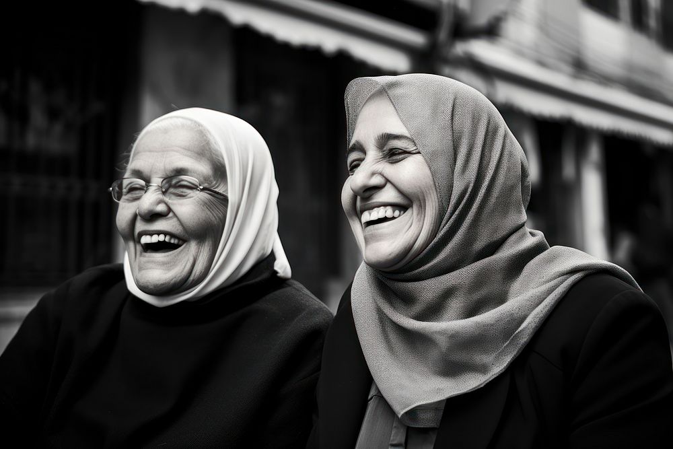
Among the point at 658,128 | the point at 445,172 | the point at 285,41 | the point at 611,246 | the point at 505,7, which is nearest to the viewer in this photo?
the point at 445,172

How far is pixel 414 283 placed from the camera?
167 cm

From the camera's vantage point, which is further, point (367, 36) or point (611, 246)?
point (611, 246)

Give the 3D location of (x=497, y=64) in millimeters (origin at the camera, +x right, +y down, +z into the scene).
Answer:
(1566, -1550, 6117)

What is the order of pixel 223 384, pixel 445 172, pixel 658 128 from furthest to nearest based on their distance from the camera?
1. pixel 658 128
2. pixel 223 384
3. pixel 445 172

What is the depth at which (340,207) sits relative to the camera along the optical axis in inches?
249

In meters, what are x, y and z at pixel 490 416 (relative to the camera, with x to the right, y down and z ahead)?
(0.37, 0.46, 1.51)

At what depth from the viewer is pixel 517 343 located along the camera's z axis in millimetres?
1518

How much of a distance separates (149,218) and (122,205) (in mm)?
154

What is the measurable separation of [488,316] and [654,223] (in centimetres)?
929

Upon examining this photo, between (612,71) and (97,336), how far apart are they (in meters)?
8.73

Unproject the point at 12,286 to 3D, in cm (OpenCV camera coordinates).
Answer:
(-235, 45, 457)

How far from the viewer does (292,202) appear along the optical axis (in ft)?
19.9

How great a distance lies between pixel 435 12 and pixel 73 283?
477cm

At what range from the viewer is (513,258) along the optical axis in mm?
1625

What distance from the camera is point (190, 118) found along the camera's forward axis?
2203mm

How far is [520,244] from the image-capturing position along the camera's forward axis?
65.6 inches

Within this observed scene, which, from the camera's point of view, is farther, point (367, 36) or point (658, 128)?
point (658, 128)

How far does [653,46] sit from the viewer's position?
10.5 meters

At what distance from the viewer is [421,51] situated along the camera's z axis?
5594mm

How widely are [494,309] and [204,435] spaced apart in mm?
960

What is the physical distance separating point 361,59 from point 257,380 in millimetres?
3533
